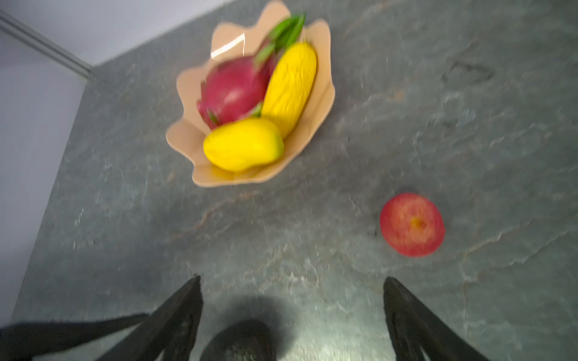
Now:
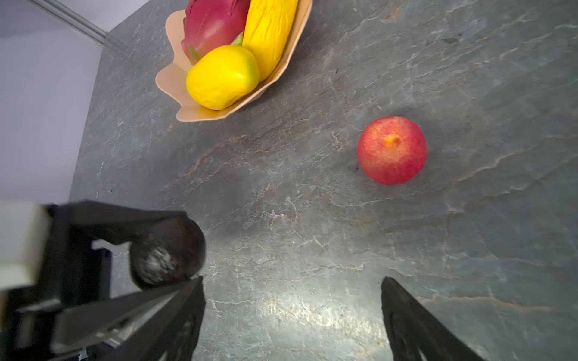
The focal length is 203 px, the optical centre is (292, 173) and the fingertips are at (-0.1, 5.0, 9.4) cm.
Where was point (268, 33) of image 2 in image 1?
[288, 105]
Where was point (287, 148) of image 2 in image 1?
[303, 209]
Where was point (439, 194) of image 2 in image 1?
[454, 263]
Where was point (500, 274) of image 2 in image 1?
[516, 342]
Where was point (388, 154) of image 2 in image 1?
[415, 235]
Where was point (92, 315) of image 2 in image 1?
out of view
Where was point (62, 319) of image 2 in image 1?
out of view
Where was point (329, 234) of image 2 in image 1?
[353, 300]
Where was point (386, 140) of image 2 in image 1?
[412, 222]
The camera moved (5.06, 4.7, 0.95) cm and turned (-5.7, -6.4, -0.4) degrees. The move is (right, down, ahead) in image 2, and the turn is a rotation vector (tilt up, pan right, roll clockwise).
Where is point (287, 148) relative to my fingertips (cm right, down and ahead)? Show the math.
In image 1: (303, 209)
Lens distortion: small, but non-square pixels can throw off triangulation
Depth by eye ~ 25.2 cm
Right of the camera ~ -0.6 cm
Down from the camera ~ -2.9 cm
Offset = (right, down, depth) - fingertips = (-0.6, -2.9, 25.2) - (-0.1, 5.0, 9.4) = (-0.5, -7.9, 15.8) cm
Between the fingers? no
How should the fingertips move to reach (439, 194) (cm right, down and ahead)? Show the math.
In image 1: (454, 263)
Lens distortion: small, but non-square pixels can throw off triangulation
Depth by eye ~ 17.5 cm
Right of the camera = (x - centre x) * depth / focal length = (439 - 292) * 17.5 / 203 = 12.7 cm
Down from the camera = (y - centre y) * depth / focal length = (194 - 173) * 17.5 / 203 = 1.8 cm
Offset = (right, down, depth) - fingertips = (12.7, 1.8, 17.5) - (-0.1, 5.0, 9.4) = (12.8, -3.2, 8.1) cm
Between the fingers? no
